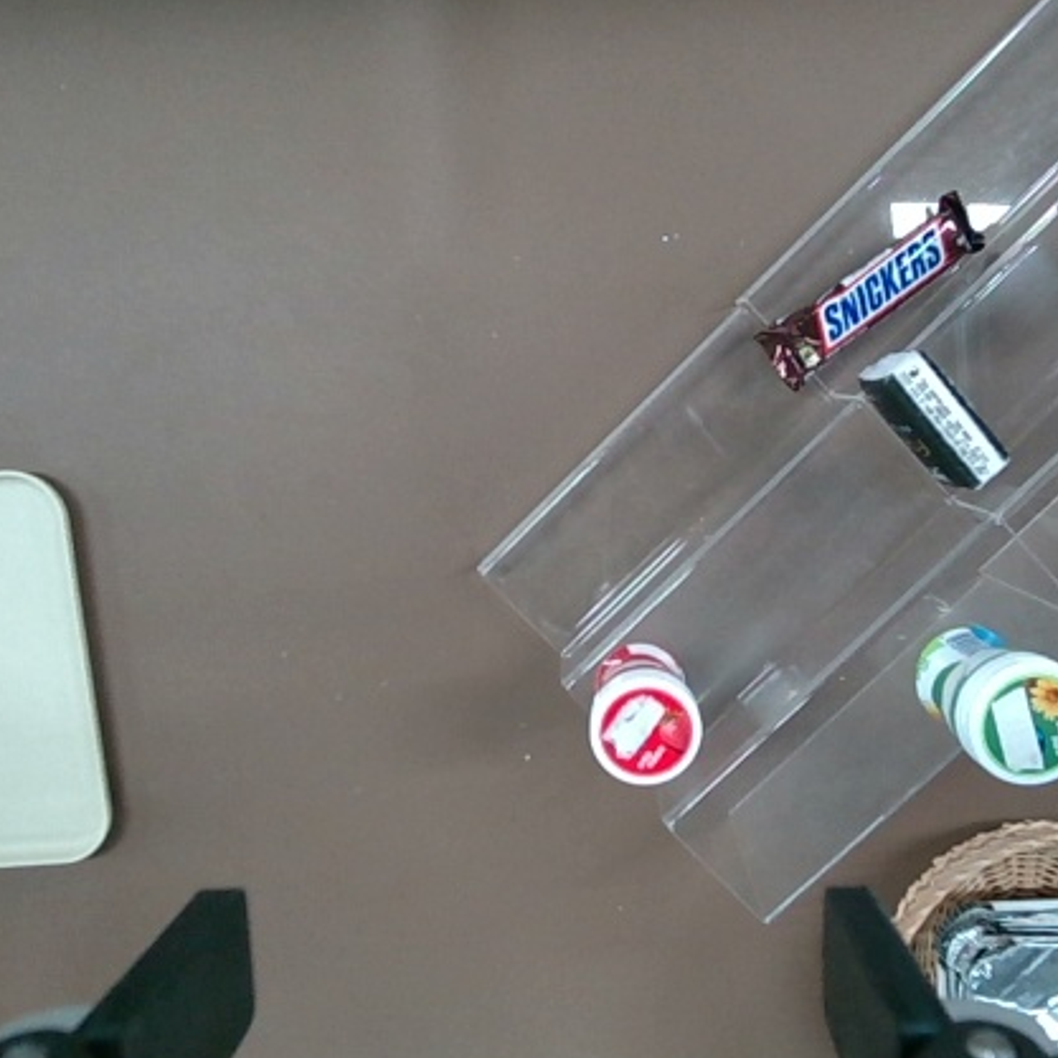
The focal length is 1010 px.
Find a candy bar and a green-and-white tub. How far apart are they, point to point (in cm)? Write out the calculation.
Candy bar: pixel (874, 295), depth ≈ 52.4 cm
Green-and-white tub: pixel (1008, 714), depth ≈ 38.3 cm
Difference across the image ≈ 19.6 cm
Depth difference = 52.4 - 38.3 = 14.1 cm
Distance = sqrt(difference across the image^2 + depth difference^2) = sqrt(19.6^2 + 14.1^2) = 24.1 cm
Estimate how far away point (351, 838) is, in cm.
65.5
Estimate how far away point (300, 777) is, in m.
0.652
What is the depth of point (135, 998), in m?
0.113
